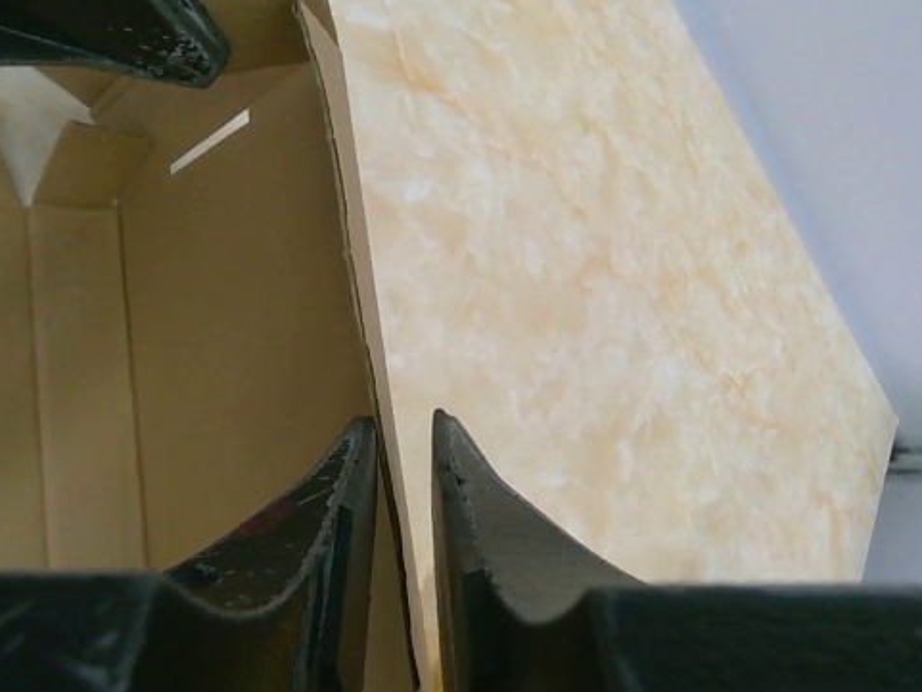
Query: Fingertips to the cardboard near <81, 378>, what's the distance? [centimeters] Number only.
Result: 15.1
